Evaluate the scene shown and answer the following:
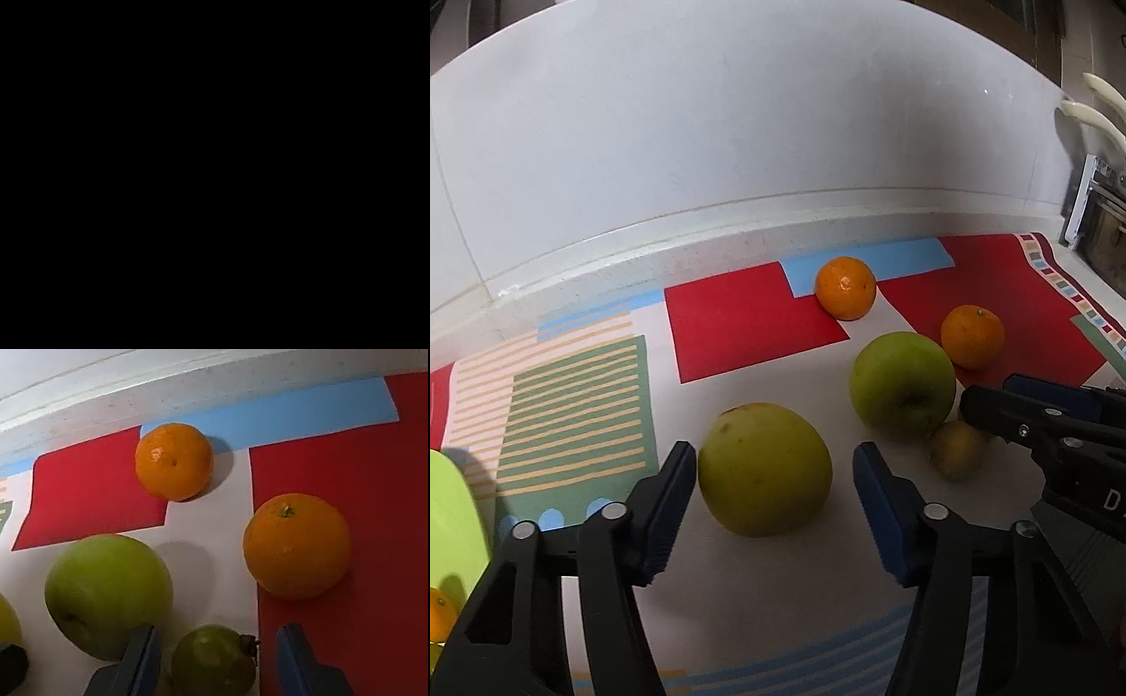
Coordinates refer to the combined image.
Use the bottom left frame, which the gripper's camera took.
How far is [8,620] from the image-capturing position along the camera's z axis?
0.151 m

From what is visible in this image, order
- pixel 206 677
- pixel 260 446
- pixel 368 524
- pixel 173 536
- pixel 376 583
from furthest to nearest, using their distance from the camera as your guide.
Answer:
pixel 260 446 > pixel 173 536 > pixel 368 524 > pixel 376 583 > pixel 206 677

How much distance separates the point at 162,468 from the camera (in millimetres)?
194

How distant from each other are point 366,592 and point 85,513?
161 mm

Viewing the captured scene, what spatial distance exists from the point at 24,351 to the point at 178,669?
0.237 meters

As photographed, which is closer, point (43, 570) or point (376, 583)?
point (376, 583)

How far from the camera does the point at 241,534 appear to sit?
18.5 cm

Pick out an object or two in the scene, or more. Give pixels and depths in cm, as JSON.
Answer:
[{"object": "green apple", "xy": [109, 592], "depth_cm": 12.6}]

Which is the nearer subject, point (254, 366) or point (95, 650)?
point (95, 650)

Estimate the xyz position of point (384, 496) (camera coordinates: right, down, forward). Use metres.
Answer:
(0.080, -0.012, 0.172)

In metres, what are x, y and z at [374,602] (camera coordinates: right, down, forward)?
(0.061, 0.031, 0.140)

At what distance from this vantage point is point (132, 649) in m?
0.101

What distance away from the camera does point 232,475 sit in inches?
8.45

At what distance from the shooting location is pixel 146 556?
0.453 ft

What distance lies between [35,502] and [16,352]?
10.9 cm

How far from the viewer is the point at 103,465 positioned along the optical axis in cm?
24.5

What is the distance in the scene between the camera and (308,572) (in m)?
0.136

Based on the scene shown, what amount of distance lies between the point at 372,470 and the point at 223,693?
12.9 centimetres
